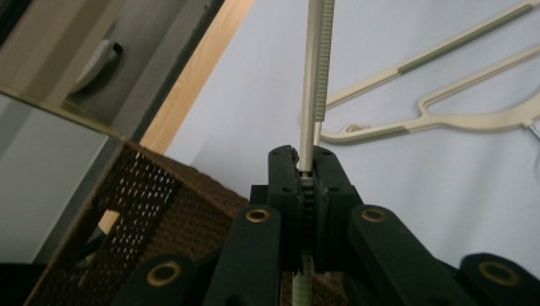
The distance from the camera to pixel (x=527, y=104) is 29.1 centimetres.
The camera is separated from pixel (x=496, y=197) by 27.9 centimetres.
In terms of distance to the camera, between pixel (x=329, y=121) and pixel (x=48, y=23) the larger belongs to pixel (x=48, y=23).
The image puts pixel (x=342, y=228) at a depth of 8.2 centimetres.
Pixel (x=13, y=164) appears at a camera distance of 115.1 centimetres.
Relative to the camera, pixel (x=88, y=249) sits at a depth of 36.9 centimetres.
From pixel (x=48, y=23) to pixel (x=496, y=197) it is 146.9 centimetres.
